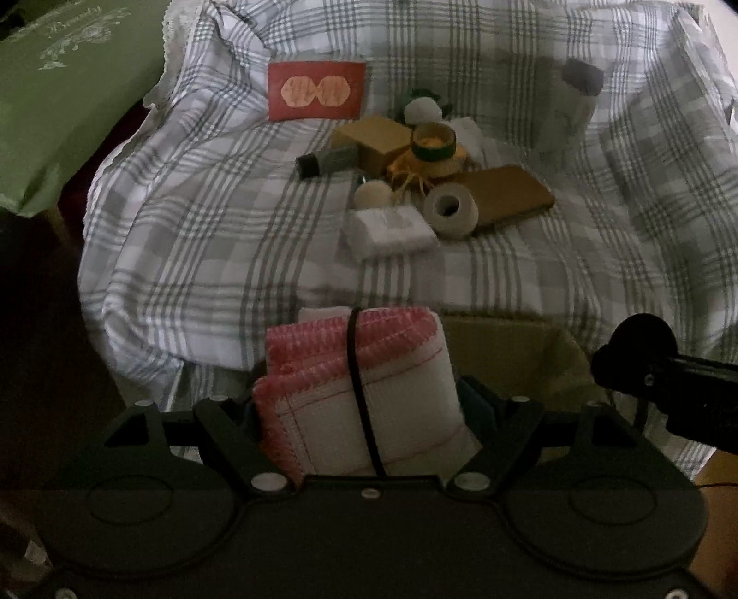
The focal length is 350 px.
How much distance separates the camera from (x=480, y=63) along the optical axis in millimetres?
420

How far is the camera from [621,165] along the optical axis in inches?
15.22

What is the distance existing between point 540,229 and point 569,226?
0.05 meters

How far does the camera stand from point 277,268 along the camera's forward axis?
277mm

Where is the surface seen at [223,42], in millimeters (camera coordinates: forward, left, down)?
(390, 236, -409)

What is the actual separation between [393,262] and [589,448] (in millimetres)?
238

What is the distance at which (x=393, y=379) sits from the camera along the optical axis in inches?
4.18

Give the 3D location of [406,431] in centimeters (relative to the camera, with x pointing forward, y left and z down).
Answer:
(10.5, -1.1, 4.3)

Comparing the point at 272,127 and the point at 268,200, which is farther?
the point at 272,127

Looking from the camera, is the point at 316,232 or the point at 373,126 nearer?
the point at 316,232

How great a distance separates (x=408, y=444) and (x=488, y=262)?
0.23 metres

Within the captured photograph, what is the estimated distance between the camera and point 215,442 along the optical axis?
71 mm

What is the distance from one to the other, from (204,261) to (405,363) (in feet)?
0.81

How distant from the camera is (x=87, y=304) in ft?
0.87

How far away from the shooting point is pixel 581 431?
0.235 feet

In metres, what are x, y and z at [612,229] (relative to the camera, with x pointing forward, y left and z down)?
(0.356, -0.311, -0.091)

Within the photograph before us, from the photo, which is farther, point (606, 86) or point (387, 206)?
point (606, 86)

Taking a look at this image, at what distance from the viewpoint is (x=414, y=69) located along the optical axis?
0.45 metres

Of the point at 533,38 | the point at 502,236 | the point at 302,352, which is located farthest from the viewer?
the point at 533,38

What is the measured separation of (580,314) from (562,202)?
188 millimetres

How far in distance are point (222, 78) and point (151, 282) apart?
338mm

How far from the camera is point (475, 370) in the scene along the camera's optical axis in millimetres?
292

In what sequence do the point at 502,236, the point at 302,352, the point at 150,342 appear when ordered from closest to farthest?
the point at 302,352
the point at 150,342
the point at 502,236
